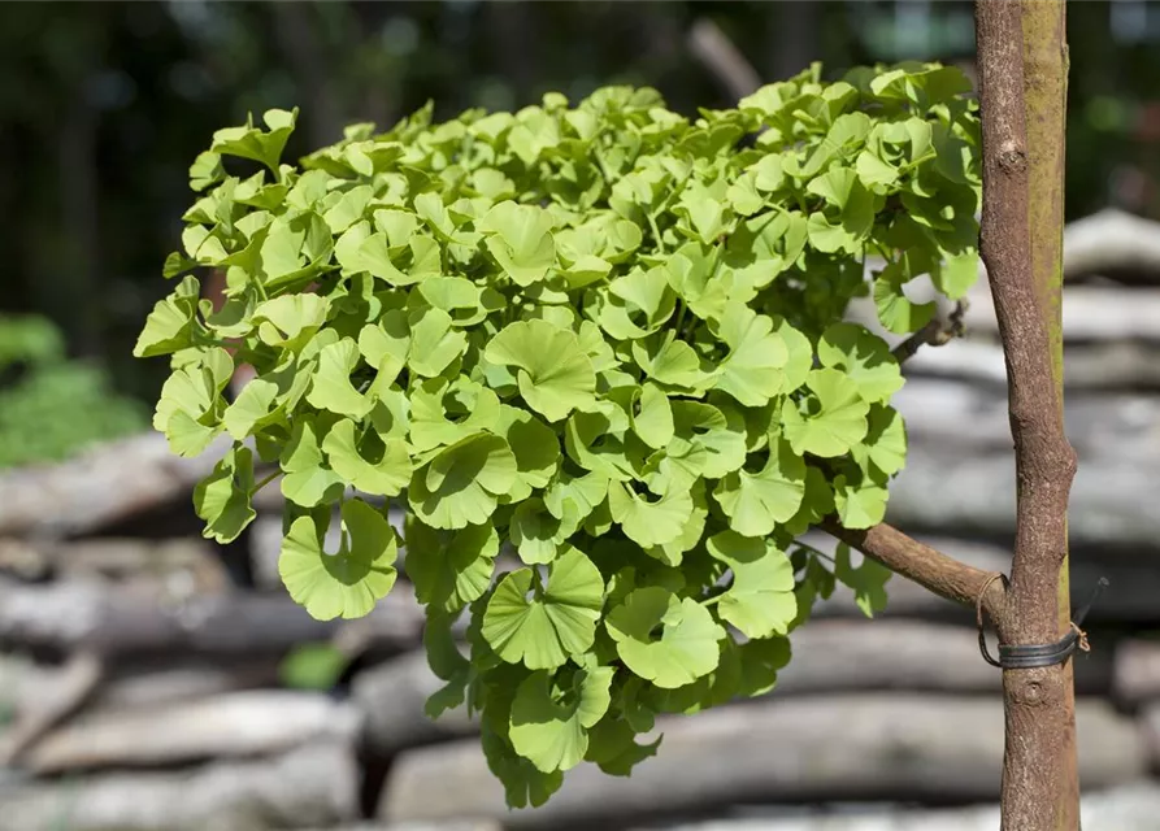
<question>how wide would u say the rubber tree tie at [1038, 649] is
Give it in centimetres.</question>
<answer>Around 4.9 centimetres.</answer>
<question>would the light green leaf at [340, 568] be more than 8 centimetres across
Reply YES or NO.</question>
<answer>NO.</answer>
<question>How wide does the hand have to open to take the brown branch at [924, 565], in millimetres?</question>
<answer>Around 19 millimetres.</answer>
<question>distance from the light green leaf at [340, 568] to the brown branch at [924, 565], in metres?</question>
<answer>Around 0.303 metres.</answer>
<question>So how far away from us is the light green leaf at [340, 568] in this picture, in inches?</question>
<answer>Around 33.5 inches.</answer>
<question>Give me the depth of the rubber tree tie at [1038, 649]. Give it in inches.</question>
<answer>Around 35.3 inches.</answer>
